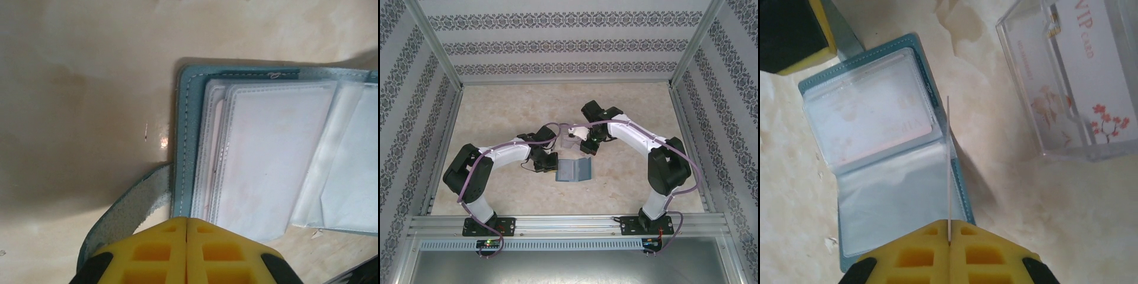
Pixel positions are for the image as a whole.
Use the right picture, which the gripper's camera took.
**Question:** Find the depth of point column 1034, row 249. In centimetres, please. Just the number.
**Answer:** 18.4

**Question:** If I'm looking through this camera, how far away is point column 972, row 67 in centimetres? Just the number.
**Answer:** 17.2

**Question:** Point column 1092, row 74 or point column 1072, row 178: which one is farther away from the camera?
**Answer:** point column 1072, row 178

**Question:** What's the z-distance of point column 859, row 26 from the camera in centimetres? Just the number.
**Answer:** 17.9

